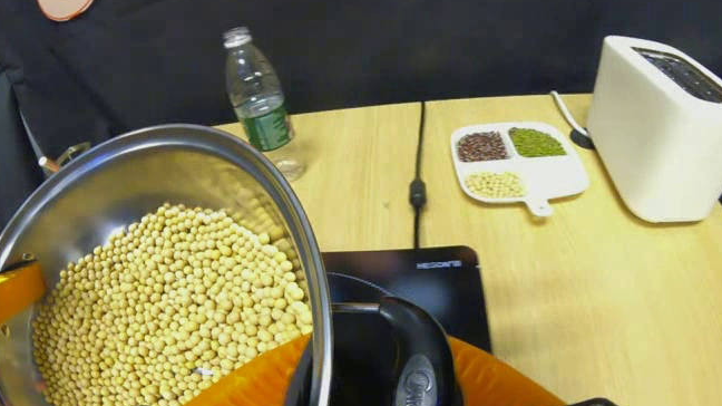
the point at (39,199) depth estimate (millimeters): 182
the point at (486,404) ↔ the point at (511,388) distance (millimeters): 11
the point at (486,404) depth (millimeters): 80
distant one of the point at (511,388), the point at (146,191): point at (146,191)
